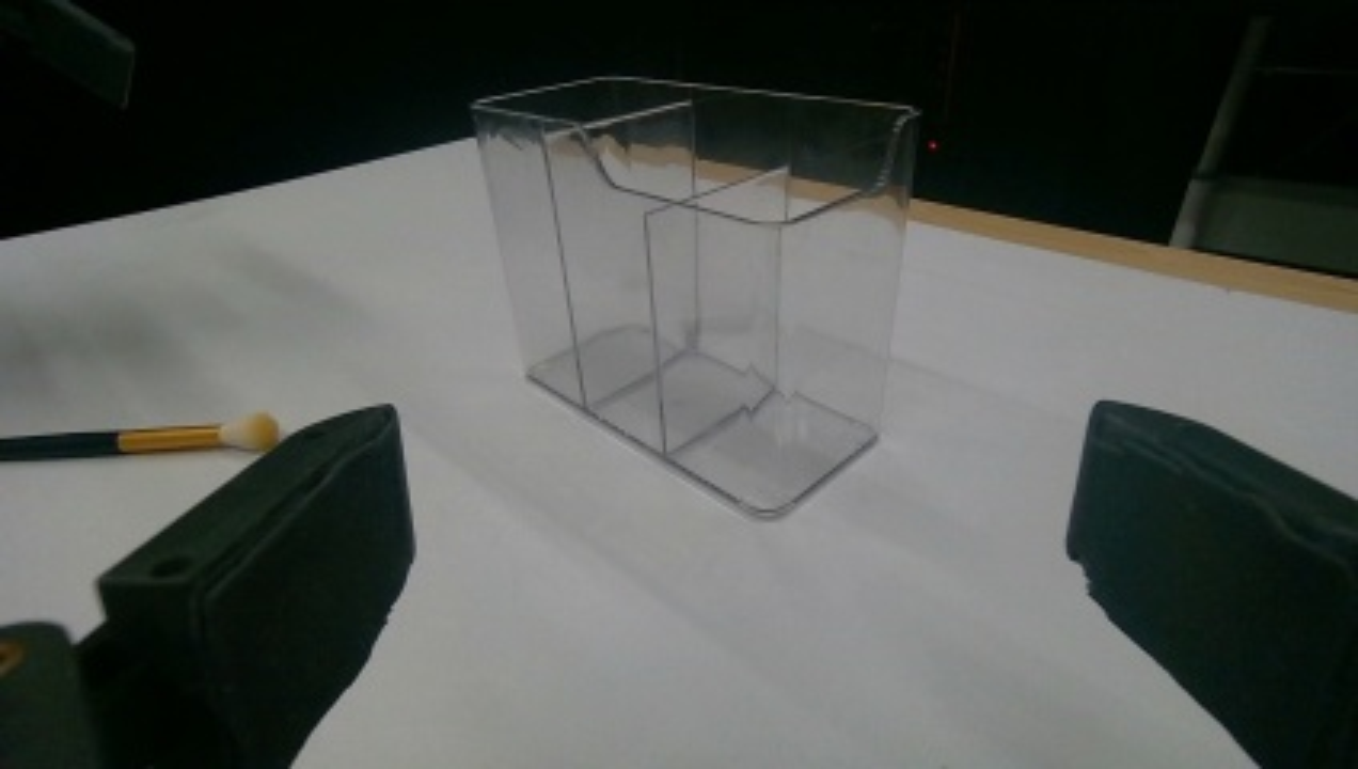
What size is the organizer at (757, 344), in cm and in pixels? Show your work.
Physical span: about 12.1 cm
Edge pixels: (661, 456), (698, 86)
Span in pixels = sqrt((698 - 661)^2 + (456 - 86)^2) = 372 px
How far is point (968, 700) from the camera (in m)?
0.147
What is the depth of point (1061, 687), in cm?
14.8
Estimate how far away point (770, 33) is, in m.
1.508
